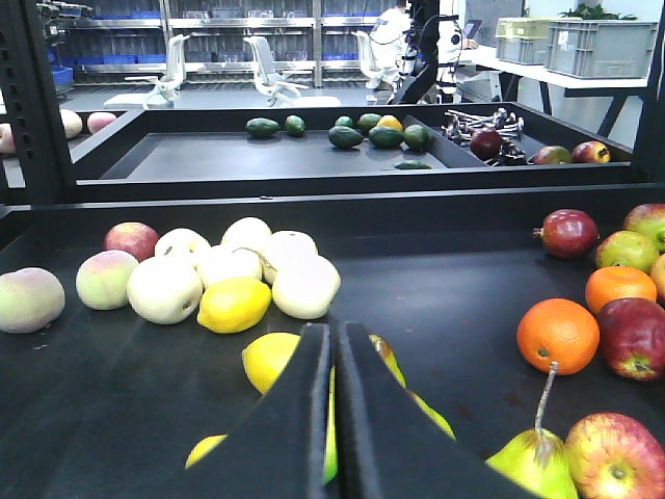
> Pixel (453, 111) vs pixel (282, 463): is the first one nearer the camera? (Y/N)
N.
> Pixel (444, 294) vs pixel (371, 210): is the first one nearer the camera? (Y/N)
Y.
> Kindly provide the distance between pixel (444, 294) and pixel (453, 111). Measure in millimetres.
1074
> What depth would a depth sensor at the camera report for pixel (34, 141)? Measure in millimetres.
809
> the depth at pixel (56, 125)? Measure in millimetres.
859
